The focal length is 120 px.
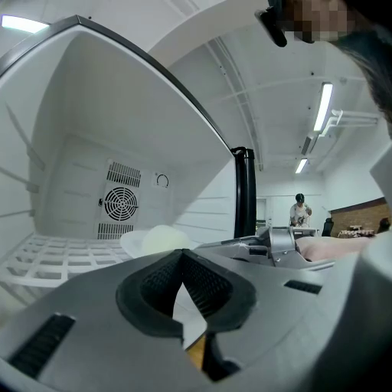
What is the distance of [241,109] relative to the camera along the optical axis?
2.158 meters

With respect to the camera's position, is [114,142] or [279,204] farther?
[279,204]

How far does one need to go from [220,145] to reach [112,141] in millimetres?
234

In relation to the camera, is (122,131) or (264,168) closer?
(122,131)

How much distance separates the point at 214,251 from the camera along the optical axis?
151mm

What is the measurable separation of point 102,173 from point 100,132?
9.0 cm

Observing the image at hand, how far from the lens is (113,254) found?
0.134 metres

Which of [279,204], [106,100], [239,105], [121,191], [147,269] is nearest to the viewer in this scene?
[147,269]

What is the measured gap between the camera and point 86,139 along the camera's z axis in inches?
6.36

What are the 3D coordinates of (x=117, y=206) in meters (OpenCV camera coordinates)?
(-0.177, 0.024, 0.226)

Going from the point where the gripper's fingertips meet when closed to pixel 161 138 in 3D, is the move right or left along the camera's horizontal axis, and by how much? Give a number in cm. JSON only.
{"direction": "left", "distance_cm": 5.7}

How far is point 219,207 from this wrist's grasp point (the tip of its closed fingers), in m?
0.186

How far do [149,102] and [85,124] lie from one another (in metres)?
0.129

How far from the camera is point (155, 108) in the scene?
13.6cm

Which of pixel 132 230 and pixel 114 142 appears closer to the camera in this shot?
pixel 114 142

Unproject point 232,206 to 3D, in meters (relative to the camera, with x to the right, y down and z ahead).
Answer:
(0.085, 0.024, 0.267)

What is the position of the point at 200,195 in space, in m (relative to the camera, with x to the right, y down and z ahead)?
(0.014, -0.001, 0.316)

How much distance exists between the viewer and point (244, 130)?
2.791m

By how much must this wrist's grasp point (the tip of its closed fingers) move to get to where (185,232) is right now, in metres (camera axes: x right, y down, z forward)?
(-0.020, 0.052, 0.211)

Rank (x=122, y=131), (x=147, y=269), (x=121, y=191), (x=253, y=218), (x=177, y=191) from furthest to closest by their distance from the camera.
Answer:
(x=177, y=191) → (x=253, y=218) → (x=121, y=191) → (x=122, y=131) → (x=147, y=269)

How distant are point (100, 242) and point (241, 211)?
0.320m

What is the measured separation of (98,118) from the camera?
12.7 cm

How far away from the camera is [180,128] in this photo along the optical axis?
182mm

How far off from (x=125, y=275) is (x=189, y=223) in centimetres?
26.6

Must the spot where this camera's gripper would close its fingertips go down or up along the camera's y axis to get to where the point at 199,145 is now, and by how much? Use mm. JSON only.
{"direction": "up", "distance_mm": 159}

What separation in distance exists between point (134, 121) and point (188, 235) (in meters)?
0.295

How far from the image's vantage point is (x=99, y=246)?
15.1 cm
